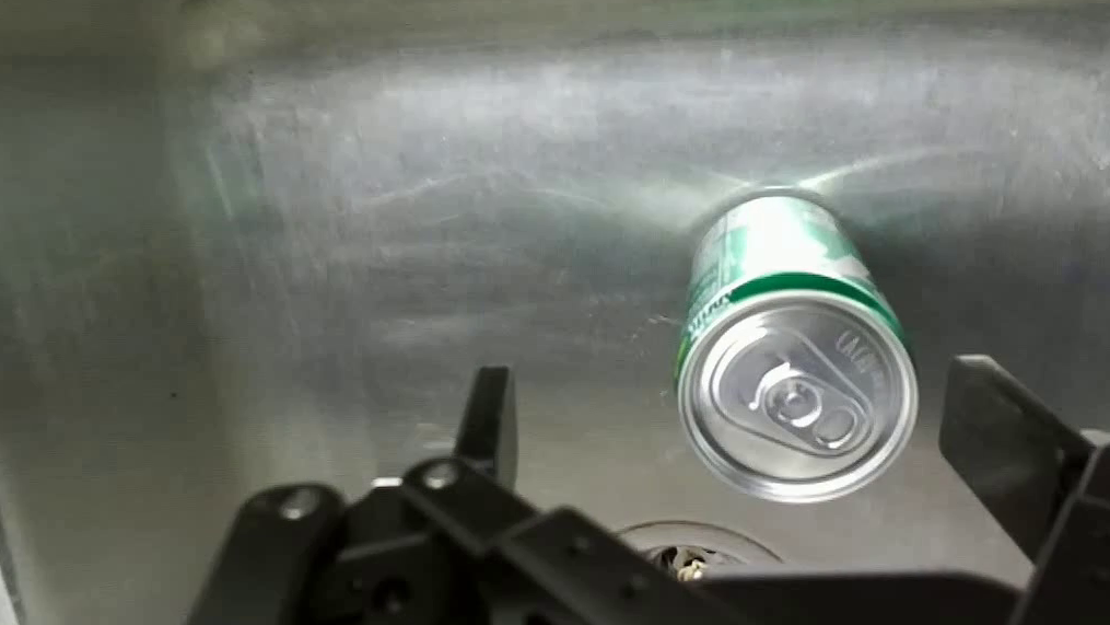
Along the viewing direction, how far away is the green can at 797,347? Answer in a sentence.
The z-distance from the camera to the green can at 797,347 is 180mm.
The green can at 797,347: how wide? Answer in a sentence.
The green can at 797,347 is approximately 51mm in width.
